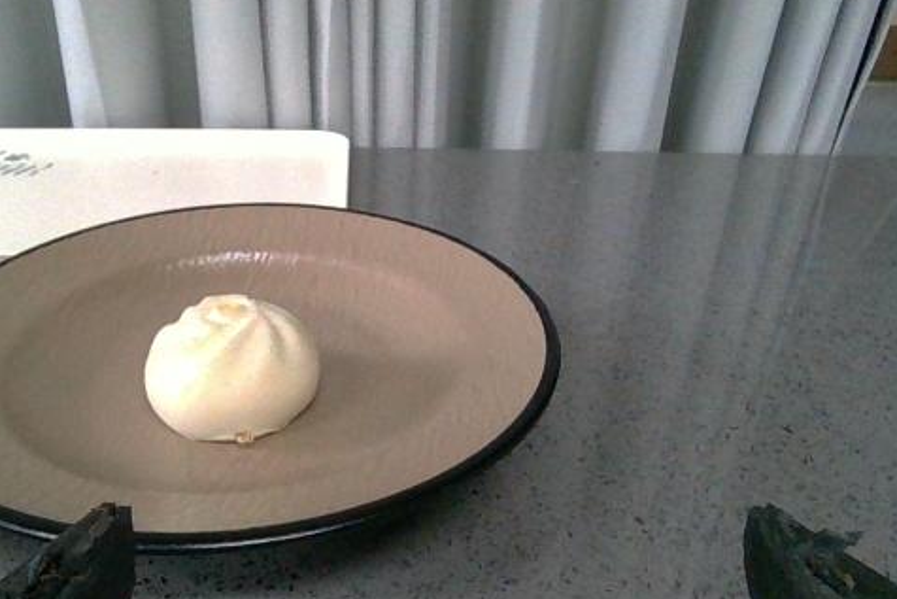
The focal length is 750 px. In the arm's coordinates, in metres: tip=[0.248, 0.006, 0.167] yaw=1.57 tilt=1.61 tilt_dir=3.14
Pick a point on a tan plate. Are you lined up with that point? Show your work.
Tan plate: at (14, 410)
Where the gripper would land if lowered vertically: below the image
Error right in the image ≈ -0.127 m
Error up in the image ≈ 0.135 m
Image right, in the arm's axes = (cos(yaw), sin(yaw)) = (cos(1.57), sin(1.57)) = (0.001, 1.000)
Image up, in the arm's axes = (-sin(yaw), cos(yaw)) = (-1.000, 0.001)
Move = error right · image right + error up · image up = -0.127 · (0.001, 1.000) + 0.135 · (-1.000, 0.001) = (-0.135, -0.127) m
Goal = tip + move = (0.248, 0.006) + (-0.135, -0.127) = (0.113, -0.121) m
Distance to move = √((-0.135)² + (-0.127)²) = 0.185 m
Lined up (within 0.02 m)? 0.185 ≥ 0.02, so no
